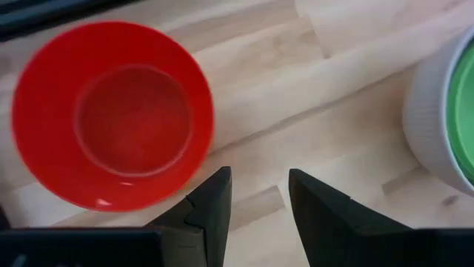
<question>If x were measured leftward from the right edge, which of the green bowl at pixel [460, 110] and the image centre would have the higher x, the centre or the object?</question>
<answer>the centre</answer>
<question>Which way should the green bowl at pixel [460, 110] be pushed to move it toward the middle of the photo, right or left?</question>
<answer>left</answer>
